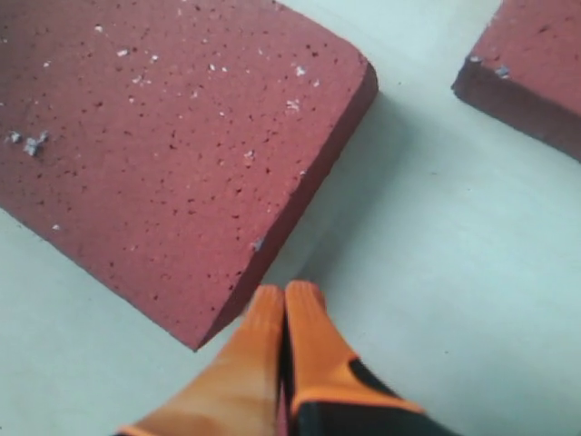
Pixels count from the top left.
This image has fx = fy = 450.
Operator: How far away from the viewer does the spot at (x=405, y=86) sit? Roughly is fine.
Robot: approximately 8 in
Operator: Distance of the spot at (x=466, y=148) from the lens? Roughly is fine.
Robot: approximately 7 in
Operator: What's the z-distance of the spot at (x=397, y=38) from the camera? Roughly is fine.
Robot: approximately 8 in
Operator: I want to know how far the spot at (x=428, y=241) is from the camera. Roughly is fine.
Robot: approximately 8 in
